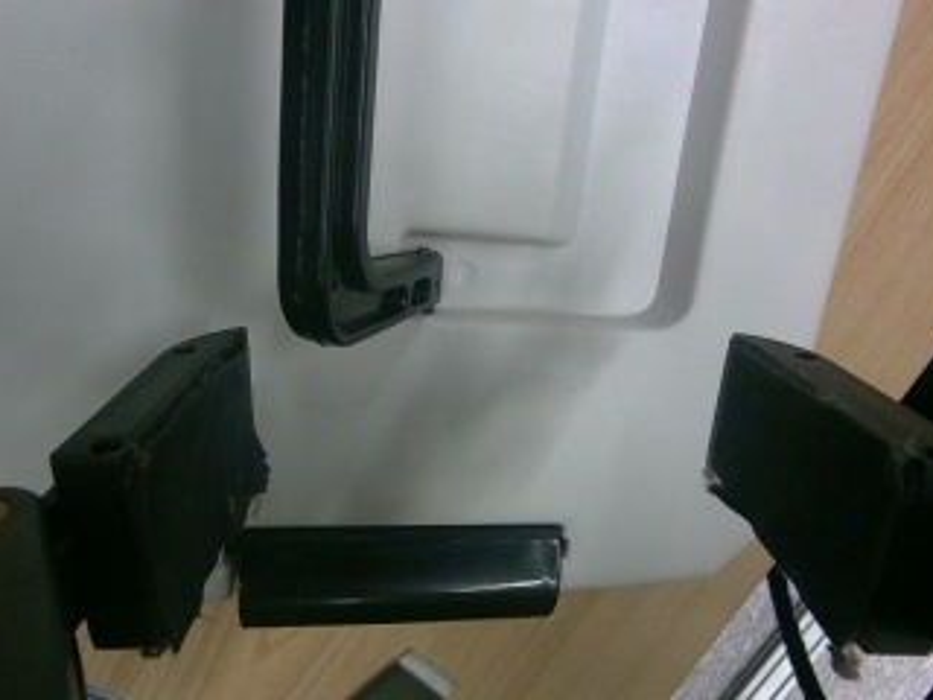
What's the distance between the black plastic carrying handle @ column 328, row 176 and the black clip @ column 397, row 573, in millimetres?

About 91 millimetres

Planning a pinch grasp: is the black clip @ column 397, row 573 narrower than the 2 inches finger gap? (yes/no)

Yes

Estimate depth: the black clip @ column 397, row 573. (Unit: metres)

About 0.133 metres

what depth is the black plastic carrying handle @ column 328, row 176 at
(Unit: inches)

About 2.8 inches

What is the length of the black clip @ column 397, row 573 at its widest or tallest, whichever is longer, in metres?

About 0.069 metres

